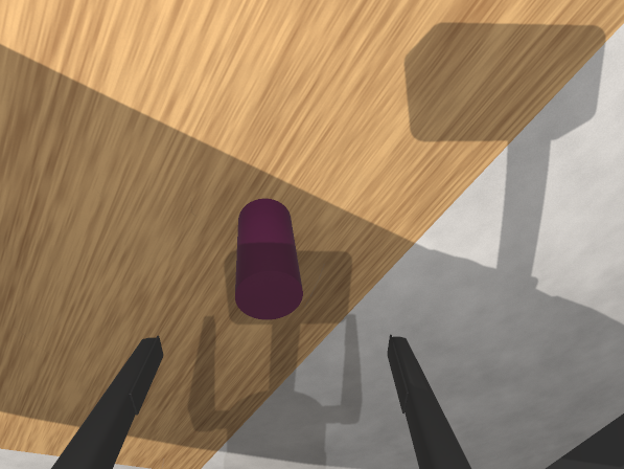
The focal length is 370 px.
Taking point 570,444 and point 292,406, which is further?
point 570,444

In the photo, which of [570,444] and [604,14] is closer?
[604,14]

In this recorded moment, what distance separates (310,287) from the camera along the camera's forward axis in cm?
24.9

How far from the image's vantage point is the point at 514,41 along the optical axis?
175mm

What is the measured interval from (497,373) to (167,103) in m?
0.348

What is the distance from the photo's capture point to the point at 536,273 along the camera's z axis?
272mm

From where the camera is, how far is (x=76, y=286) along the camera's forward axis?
22.3cm

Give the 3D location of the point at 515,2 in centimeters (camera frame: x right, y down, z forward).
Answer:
(8.9, -10.2, 16.6)

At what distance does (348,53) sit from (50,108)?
13.5cm

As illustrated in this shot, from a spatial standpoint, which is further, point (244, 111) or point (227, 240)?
point (227, 240)

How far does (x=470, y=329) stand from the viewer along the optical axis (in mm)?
300

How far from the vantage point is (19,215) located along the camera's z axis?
7.53 inches

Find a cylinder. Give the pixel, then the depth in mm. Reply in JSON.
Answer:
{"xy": [267, 262], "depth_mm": 161}

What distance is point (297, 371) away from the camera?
0.992ft

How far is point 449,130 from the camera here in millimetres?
197

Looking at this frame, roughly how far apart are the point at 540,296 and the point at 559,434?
0.272m

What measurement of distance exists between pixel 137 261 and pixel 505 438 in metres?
0.444

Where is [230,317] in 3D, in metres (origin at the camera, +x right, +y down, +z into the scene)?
(-0.056, 0.057, 0.256)
